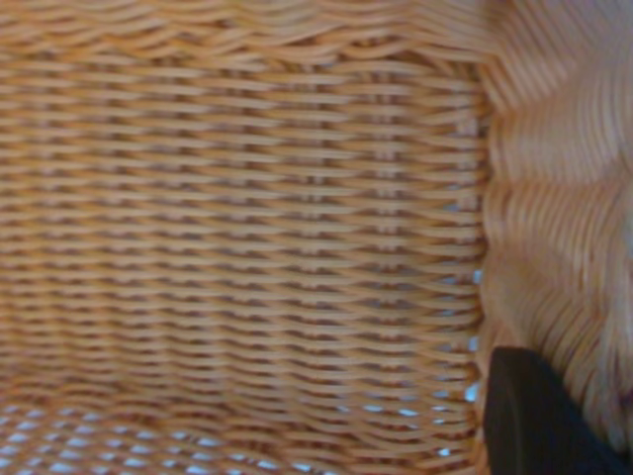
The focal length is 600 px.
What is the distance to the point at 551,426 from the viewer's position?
0.09m

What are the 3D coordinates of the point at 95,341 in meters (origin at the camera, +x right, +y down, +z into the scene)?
(-0.075, 0.035, 0.211)

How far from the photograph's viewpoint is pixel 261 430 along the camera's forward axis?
19.5 cm

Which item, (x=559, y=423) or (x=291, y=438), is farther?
(x=291, y=438)

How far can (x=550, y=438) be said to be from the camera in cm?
9.1

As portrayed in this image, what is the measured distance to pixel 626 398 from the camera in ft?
0.34

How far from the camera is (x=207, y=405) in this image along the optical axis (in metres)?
0.20

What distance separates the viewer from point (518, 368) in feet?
0.37

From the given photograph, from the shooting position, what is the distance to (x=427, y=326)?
178mm

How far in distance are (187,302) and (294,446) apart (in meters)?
0.06

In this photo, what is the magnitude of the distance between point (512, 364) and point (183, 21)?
12.9 centimetres

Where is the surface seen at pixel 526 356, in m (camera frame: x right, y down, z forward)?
(0.042, 0.022, 0.118)

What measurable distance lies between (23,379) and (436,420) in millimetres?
148

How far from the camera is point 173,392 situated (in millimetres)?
205

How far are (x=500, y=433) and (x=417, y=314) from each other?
67mm

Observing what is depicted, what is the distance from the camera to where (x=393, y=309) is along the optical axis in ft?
0.59

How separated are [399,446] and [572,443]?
10.0 cm

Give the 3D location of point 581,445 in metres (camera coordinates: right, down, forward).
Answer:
(0.040, 0.030, 0.089)

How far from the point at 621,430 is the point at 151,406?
0.15 meters
